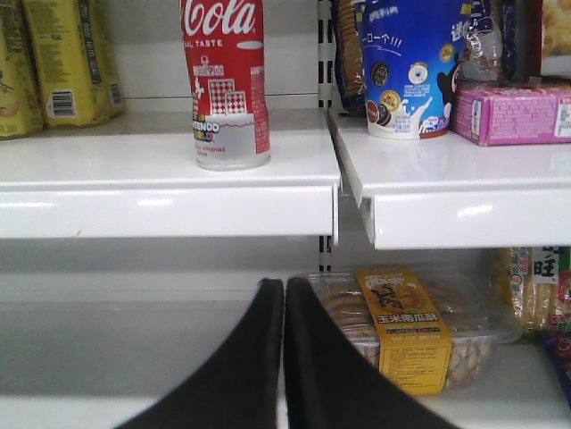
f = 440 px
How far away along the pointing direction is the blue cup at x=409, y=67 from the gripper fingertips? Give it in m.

0.248 m.

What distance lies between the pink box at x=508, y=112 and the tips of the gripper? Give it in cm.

26.3 cm.

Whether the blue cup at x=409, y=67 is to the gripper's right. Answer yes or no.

Yes.

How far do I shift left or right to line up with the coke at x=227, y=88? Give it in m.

Left 0.034 m.

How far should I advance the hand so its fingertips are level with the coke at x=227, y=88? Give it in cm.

18.2 cm.

